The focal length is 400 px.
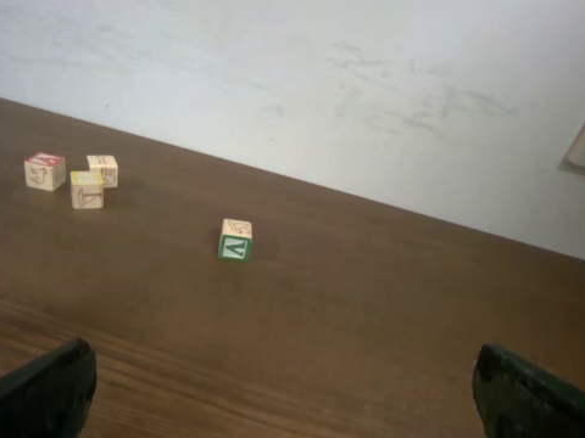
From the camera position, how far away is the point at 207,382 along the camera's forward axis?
0.278 metres

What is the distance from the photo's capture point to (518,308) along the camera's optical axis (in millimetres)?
465

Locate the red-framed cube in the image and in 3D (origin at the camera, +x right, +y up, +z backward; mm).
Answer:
(44, 170), at (-270, 52, -421)

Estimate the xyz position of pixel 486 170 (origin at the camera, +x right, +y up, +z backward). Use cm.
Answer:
(28.4, 7.1, -58.3)

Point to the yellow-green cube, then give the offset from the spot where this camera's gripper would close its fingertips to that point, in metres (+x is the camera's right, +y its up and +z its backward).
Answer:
(88,190), offset (-0.214, 0.065, -0.317)

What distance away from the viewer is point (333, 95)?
1.833 feet

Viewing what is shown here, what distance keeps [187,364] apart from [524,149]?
528mm

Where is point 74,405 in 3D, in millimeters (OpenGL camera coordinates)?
(-48, -41, -85)

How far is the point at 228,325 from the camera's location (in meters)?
0.330

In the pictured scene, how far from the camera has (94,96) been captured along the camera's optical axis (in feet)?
1.976

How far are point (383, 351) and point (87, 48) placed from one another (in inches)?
22.60

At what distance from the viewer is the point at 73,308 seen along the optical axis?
305mm

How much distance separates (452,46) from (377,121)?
0.431 ft

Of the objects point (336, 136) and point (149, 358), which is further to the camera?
point (336, 136)

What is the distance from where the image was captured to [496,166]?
578 millimetres

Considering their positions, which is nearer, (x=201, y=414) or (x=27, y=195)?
(x=201, y=414)

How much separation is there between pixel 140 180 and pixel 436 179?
42.3cm

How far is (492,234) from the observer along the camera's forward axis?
63.1cm

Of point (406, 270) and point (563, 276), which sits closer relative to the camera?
point (406, 270)
